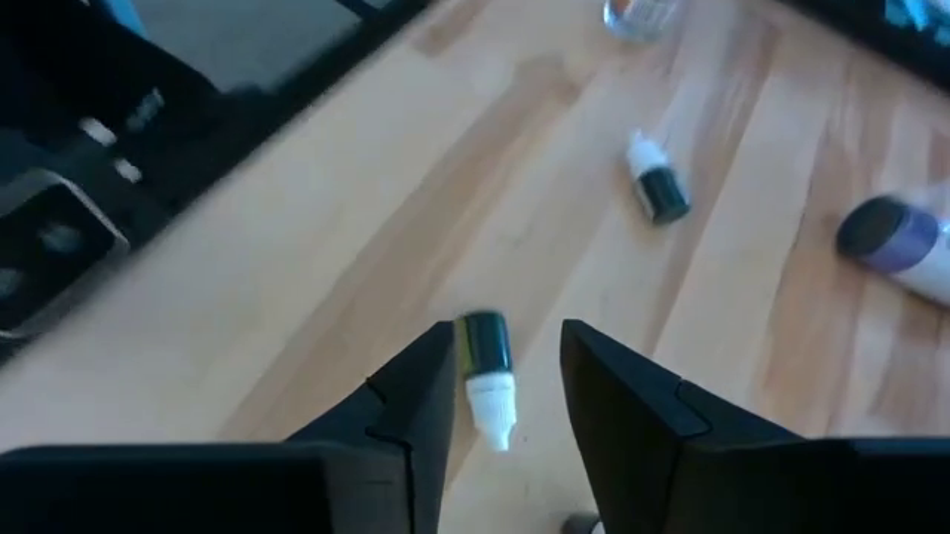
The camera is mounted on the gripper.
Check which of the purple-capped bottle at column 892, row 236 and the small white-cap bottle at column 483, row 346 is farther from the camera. The purple-capped bottle.
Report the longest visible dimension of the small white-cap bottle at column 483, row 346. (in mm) 47 mm.
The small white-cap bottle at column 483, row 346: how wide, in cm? 1.7 cm.
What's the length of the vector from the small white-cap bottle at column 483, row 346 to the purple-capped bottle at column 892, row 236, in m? 0.207 m.
